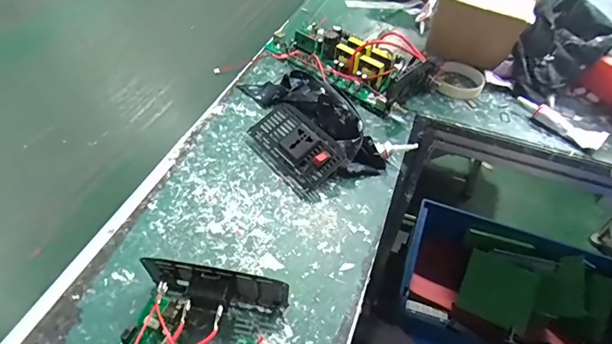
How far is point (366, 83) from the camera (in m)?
0.655
